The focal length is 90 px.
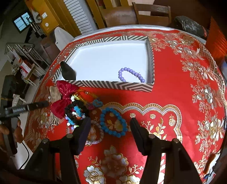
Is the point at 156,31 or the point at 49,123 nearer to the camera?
the point at 49,123

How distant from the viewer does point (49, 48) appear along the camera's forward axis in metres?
0.791

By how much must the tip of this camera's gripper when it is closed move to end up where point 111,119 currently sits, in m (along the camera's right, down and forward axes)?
(0.003, 0.013, 0.054)

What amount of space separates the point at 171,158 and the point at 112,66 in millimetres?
256

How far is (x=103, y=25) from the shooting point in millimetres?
790

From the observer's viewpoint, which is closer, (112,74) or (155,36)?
(112,74)

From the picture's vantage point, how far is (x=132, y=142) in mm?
151

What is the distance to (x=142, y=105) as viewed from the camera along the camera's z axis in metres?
0.178

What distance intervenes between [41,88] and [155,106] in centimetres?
47.1

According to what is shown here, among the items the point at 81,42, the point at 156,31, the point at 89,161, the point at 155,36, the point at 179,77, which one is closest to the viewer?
the point at 89,161

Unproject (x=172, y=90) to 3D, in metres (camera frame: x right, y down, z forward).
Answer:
(0.152, -0.014, 0.171)

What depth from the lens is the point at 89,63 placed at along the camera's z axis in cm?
29.1

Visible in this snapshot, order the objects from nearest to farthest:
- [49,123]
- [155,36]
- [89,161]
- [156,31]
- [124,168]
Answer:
1. [124,168]
2. [89,161]
3. [49,123]
4. [155,36]
5. [156,31]

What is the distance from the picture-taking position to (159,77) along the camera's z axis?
0.196 meters

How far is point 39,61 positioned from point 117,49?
7.907ft

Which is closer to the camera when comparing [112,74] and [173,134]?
[173,134]

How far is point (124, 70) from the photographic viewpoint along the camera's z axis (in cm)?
23.0

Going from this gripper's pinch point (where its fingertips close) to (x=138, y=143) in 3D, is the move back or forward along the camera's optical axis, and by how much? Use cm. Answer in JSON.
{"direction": "back", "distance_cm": 5.3}

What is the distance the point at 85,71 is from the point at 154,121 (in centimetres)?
25.1

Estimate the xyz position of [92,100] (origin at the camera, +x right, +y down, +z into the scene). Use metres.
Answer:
(-0.043, 0.010, 0.216)

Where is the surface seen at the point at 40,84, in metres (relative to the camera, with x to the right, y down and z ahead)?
(-0.374, -0.070, 0.360)

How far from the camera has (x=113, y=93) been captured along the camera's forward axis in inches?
8.30

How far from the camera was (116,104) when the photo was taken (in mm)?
196

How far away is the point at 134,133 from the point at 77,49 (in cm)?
42.0

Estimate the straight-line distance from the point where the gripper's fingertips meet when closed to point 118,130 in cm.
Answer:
5.4

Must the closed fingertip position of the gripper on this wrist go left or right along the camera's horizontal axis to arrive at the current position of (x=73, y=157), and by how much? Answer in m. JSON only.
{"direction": "left", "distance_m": 0.030}

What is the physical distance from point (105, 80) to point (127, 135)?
152 mm
